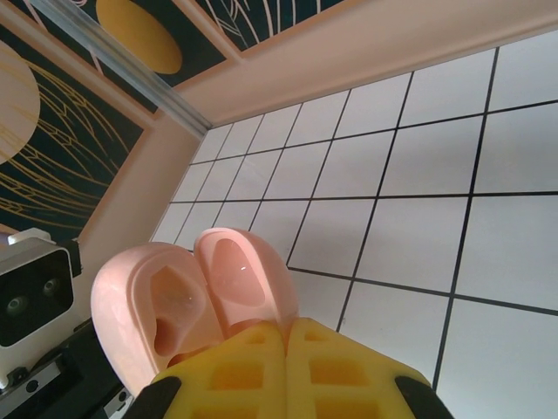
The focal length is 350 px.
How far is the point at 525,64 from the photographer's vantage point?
359mm

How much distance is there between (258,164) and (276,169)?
0.058m

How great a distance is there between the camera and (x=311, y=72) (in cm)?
58.7

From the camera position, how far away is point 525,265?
0.886ft

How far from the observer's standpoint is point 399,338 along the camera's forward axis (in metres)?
0.304

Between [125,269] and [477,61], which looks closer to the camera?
[125,269]

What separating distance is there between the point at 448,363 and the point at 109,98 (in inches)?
30.30

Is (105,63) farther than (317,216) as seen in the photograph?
Yes

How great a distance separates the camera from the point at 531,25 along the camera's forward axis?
37.9cm

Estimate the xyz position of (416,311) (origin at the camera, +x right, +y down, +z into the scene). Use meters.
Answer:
(0.123, 0.088, 0.307)

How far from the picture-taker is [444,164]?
0.362 metres

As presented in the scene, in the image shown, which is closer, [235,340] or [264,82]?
[235,340]

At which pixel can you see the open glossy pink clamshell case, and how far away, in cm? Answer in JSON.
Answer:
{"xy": [175, 305], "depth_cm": 8.3}

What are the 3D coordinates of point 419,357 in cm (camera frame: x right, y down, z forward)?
(11.8, 12.0, 28.6)

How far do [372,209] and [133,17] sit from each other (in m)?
0.565

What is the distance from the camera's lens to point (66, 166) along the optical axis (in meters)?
0.679

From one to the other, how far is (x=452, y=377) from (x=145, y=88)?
78.3 cm

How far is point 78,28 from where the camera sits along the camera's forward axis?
671 millimetres
